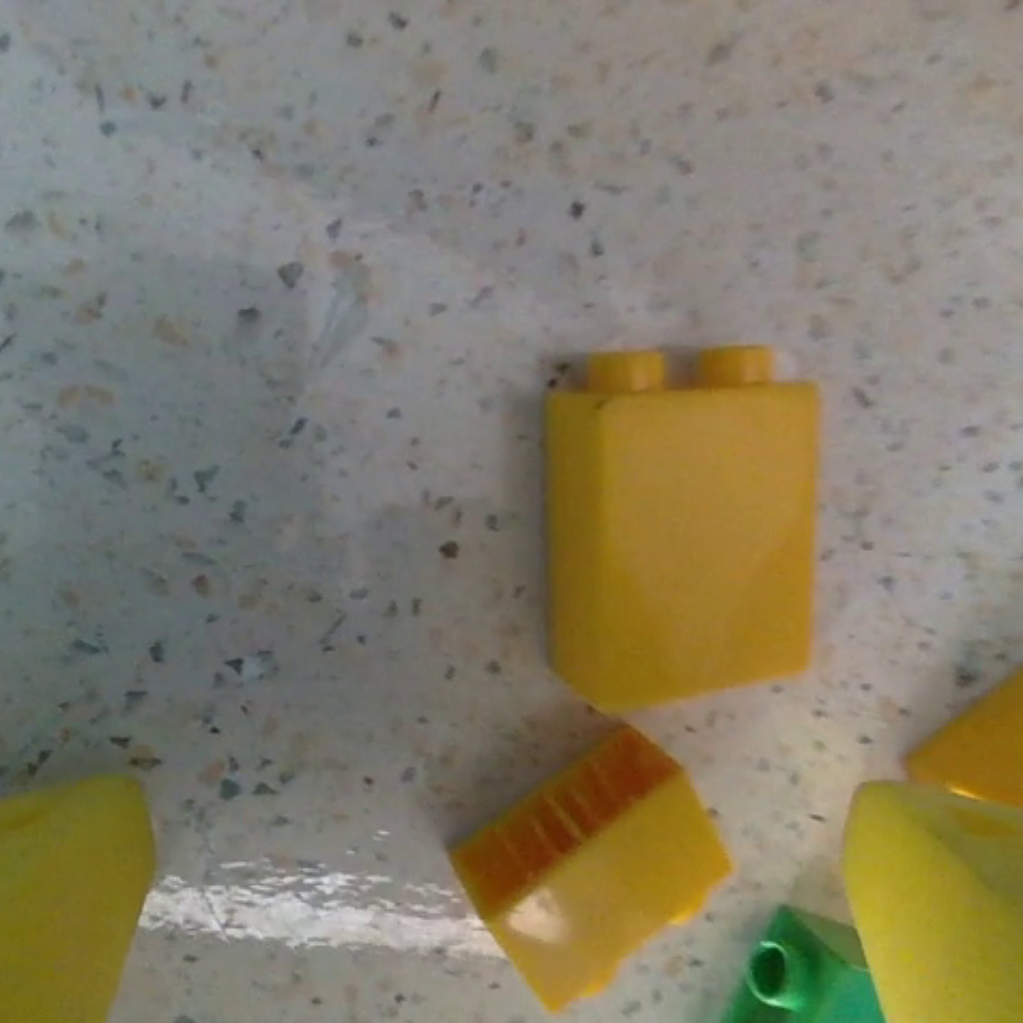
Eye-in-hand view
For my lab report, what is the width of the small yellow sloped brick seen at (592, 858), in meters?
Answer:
That'd be about 0.031 m.
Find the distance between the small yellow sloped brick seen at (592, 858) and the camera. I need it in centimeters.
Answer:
10.4 cm or so.
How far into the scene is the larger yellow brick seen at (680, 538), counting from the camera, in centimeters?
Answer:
Roughly 10.0 cm.
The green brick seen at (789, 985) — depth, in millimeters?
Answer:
Approximately 125 mm.
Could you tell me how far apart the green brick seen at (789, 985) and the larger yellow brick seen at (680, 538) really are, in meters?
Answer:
approx 0.076 m
